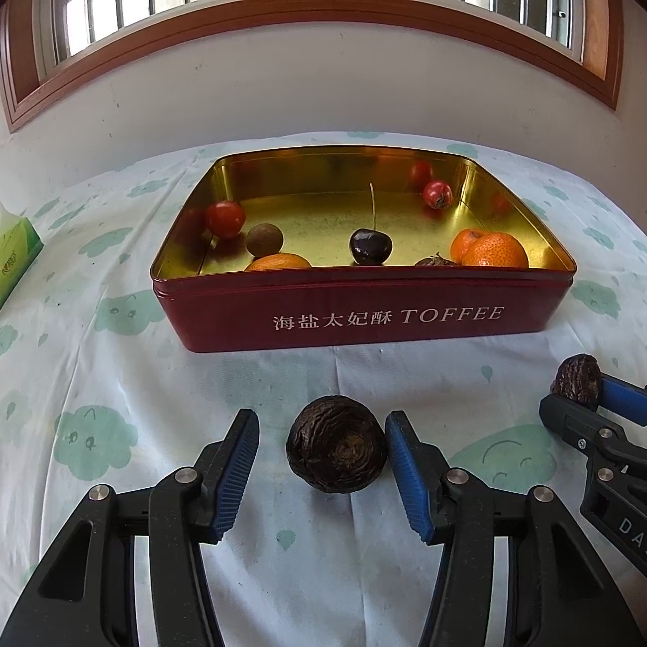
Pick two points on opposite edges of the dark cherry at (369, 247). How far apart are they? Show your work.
True size ≈ 2.8 cm
Edge pixels: (349, 247), (392, 247)
Apparent size = 392 - 349 = 43 px
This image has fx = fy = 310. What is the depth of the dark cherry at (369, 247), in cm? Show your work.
Depth = focal length · true size / apparent size = 310 · 2.8 / 43 = 20.2 cm
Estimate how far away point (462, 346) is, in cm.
15.9
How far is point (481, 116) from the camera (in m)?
0.452
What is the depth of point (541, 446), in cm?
11.9
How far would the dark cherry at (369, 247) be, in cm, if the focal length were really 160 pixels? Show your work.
Depth = focal length · true size / apparent size = 160 · 2.8 / 43 = 10.4 cm
